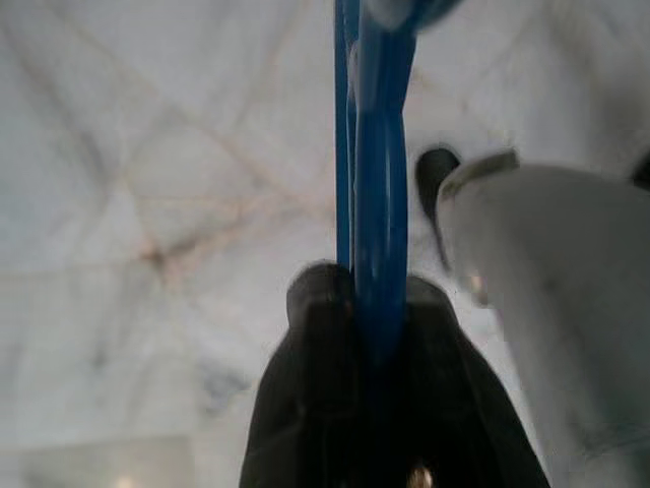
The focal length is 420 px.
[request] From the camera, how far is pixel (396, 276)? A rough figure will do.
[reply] About 68 mm
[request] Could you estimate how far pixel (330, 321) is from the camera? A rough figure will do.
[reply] About 69 mm
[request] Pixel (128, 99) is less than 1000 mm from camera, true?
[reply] Yes
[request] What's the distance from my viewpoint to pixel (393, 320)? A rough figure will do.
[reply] About 69 mm
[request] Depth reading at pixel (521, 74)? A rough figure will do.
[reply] About 579 mm
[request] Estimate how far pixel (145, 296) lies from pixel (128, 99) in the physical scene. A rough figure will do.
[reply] About 323 mm
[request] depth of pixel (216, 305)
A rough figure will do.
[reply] About 683 mm
